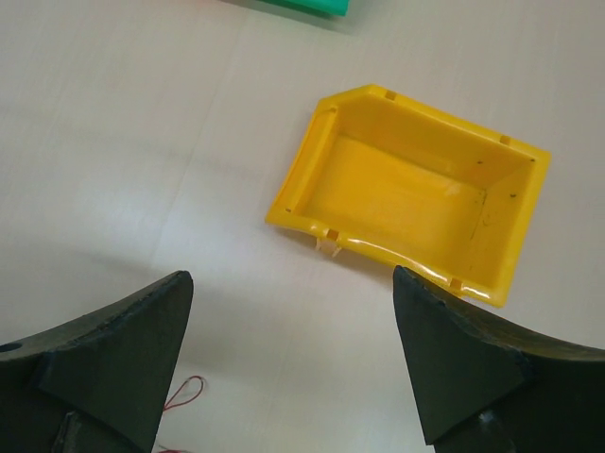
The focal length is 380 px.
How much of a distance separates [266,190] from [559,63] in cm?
31.4

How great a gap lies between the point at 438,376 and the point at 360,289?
0.740 ft

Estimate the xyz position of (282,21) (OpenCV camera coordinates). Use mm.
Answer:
(-22, -208, 370)

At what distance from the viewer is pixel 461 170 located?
0.319 m

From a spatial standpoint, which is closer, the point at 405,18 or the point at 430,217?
the point at 430,217

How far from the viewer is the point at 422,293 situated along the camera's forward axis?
0.372 ft

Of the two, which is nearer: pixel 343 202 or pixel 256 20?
pixel 343 202

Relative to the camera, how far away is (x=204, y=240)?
13.04 inches

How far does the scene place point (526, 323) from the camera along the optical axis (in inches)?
12.62

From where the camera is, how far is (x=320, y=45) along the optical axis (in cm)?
36.6

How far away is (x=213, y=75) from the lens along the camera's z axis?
1.178 ft

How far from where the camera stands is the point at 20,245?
0.329 m

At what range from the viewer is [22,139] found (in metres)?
0.346

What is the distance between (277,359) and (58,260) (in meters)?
0.212

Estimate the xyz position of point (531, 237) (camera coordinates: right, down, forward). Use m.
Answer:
(0.205, 0.007, 0.334)

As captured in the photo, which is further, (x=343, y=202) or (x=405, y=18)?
(x=405, y=18)

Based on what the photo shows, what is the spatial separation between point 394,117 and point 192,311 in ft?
0.757

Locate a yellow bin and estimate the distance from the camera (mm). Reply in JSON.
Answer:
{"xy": [406, 189], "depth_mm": 339}
